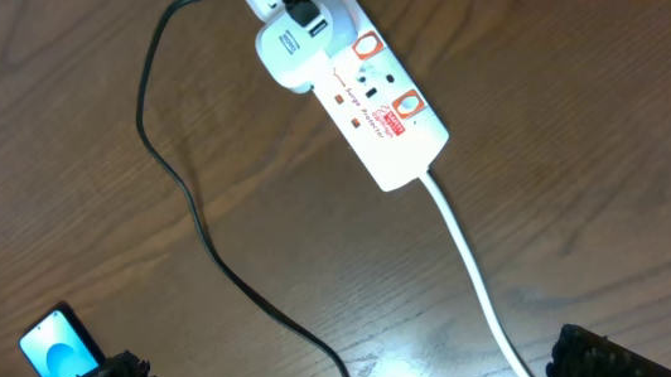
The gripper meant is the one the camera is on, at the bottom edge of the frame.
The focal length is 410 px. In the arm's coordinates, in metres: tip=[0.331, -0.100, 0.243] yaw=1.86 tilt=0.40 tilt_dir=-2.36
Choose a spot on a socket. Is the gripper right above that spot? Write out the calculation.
Socket: at (366, 93)
Going straight down, the gripper lands at: (391, 243)
Gap right in the image ~ -0.020 m
Gap up in the image ~ 0.116 m
Image right, in the arm's axes = (cos(yaw), sin(yaw)) = (cos(1.86), sin(1.86)) = (-0.285, 0.958)
Image up, in the arm's axes = (-sin(yaw), cos(yaw)) = (-0.958, -0.285)
Move = gap right * image right + gap up * image up = -0.020 * (-0.285, 0.958) + 0.116 * (-0.958, -0.285) = (-0.105, -0.052) m
New position = tip + move = (0.331, -0.100) + (-0.105, -0.052) = (0.226, -0.152) m
Distance to move = sqrt((-0.105)**2 + (-0.052)**2) = 0.117 m
Lined up (within 0.02 m)? 0.117 >= 0.02, so no
